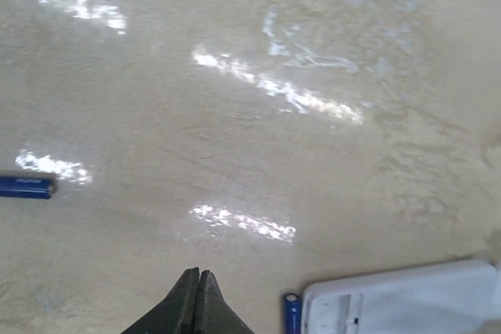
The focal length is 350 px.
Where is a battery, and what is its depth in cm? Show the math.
Position in the image: (12, 185)
Endpoints: (1, 196), (2, 174)
Size in pixels = sqrt((2 - 1)**2 + (196 - 174)**2) = 22 px
Physical size ~ 1.1 cm
Depth = focal length * physical size / size in pixels = 350 * 1.1 / 22 = 17.5 cm
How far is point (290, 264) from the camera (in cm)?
21.6
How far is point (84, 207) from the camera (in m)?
0.181
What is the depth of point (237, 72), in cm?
16.9
